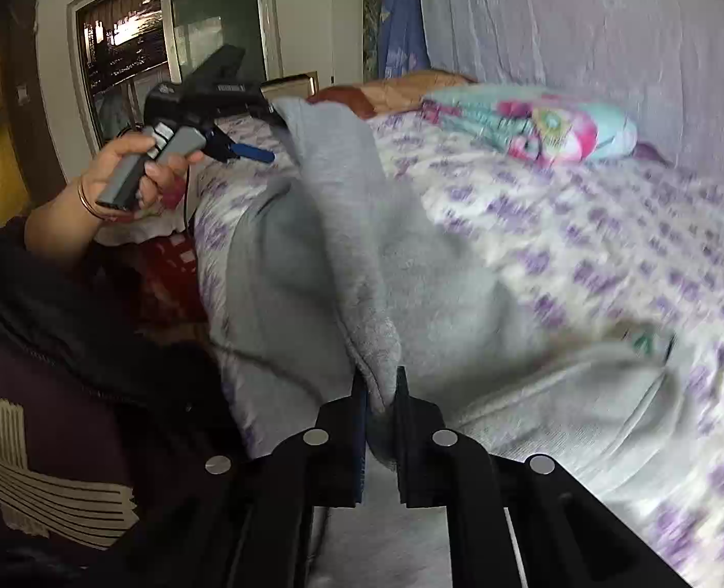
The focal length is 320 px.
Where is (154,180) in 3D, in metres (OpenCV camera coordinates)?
(-0.213, -0.115, 0.257)

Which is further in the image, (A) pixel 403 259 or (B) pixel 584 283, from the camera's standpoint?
(B) pixel 584 283

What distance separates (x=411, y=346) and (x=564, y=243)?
0.293 m

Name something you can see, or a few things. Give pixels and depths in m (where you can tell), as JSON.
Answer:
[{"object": "window", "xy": [125, 39]}, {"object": "purple-flowered bedsheet", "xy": [609, 255], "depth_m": 0.314}]

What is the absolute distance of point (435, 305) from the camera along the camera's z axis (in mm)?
192

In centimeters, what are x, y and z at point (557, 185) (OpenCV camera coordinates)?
(33.1, -18.8, 44.4)

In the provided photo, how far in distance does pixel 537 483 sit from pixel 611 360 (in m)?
0.175

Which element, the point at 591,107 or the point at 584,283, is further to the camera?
the point at 591,107

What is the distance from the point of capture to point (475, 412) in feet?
0.502

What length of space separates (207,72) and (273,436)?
1.137 ft

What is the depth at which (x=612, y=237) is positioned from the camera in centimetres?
34.2

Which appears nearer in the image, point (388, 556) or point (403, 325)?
point (388, 556)

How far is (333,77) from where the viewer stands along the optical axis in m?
1.551

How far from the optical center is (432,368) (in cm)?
17.0

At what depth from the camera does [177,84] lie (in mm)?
231

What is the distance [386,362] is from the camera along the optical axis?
4.34 inches

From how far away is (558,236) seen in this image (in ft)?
1.147

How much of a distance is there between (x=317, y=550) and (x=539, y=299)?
0.924 feet
